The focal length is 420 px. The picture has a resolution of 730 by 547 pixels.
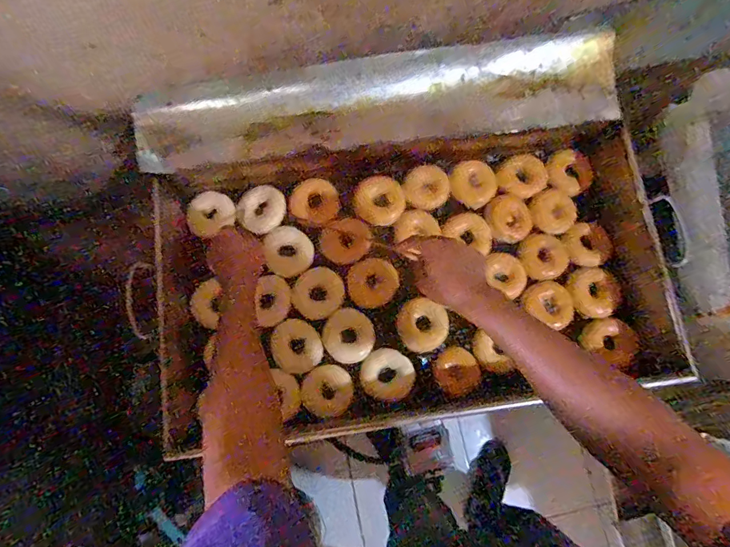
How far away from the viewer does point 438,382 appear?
77.8 centimetres

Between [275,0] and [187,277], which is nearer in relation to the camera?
[275,0]

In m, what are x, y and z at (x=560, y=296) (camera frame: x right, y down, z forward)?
(0.374, 0.044, 0.806)

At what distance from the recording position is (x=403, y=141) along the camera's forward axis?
31.51 inches

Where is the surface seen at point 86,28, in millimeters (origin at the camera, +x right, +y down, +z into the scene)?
(-394, -347, 597)

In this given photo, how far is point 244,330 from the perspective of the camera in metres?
0.764

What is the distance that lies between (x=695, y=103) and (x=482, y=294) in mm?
469

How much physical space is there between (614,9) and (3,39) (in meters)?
0.910

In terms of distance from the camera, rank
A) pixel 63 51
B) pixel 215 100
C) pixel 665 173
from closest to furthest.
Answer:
pixel 63 51
pixel 215 100
pixel 665 173

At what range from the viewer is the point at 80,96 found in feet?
2.053

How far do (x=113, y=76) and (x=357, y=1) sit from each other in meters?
0.389

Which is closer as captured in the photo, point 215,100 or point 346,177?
point 215,100

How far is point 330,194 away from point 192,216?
10.29 inches

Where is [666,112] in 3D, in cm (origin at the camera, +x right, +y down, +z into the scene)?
(54.1, -29.0, 75.8)

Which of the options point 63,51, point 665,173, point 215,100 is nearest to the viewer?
point 63,51

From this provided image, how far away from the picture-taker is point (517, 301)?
2.623 ft

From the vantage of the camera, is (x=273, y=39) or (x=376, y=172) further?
(x=376, y=172)

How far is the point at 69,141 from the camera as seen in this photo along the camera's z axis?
2.070 feet

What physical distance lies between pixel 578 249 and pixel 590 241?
0.027 m

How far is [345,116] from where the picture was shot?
76.6 centimetres

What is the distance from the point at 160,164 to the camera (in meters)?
0.726

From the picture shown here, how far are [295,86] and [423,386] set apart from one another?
1.901ft

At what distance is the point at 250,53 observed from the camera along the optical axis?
683 mm
